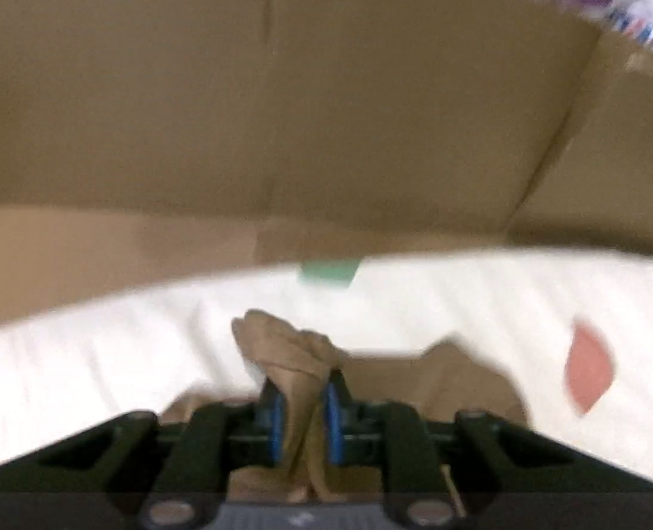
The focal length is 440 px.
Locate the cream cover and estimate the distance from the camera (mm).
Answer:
[67,365], 225 mm

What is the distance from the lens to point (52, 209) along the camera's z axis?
31.2 cm

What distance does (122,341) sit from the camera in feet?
0.787

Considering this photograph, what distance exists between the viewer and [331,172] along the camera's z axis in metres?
0.339

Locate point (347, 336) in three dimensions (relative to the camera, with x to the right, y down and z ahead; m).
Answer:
(0.013, 0.043, 0.265)

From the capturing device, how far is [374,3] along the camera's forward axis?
23.8 cm

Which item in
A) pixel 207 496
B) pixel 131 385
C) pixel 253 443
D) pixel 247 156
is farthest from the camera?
pixel 247 156

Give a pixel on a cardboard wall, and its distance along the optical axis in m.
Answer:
(246,97), 0.295 m

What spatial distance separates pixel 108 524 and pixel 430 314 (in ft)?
0.824

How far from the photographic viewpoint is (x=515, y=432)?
82mm

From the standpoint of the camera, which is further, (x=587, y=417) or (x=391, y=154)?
(x=391, y=154)

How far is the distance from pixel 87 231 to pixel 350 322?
213 millimetres

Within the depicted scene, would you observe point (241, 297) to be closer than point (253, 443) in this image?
No

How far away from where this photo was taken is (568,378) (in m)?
0.265

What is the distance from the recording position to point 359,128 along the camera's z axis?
0.313 m

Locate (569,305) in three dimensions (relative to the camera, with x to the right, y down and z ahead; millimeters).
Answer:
(183, 30, 295)

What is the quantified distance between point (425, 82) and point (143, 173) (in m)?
0.226

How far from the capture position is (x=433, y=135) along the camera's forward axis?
0.316 meters

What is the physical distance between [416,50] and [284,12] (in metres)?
0.090
